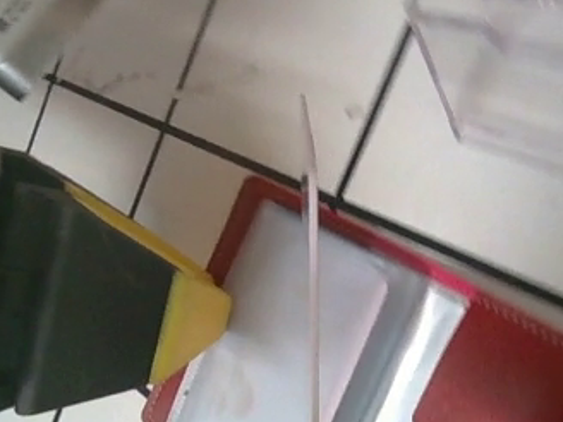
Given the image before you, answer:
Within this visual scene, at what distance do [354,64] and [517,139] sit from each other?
0.222 feet

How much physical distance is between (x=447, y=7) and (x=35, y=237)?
0.141 m

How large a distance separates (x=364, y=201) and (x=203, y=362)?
0.263 ft

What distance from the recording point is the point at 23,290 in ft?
0.589

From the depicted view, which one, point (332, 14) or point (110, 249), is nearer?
point (110, 249)

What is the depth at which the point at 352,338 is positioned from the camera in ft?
0.649

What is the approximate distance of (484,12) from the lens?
0.683ft

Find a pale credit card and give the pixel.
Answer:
(311, 302)

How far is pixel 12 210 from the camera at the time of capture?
17.6 cm

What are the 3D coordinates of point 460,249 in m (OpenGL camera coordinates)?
(0.052, -0.011, -0.196)

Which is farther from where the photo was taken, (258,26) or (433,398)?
(258,26)

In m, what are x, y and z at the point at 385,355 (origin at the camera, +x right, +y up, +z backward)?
(0.031, -0.043, -0.196)

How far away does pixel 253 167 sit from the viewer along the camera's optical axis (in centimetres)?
25.7

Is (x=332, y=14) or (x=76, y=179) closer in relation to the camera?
(x=332, y=14)

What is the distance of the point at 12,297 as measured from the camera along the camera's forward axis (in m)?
0.179

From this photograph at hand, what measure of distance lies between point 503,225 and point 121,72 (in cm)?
20.2

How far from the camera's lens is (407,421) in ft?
0.630

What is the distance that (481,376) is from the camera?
179 millimetres
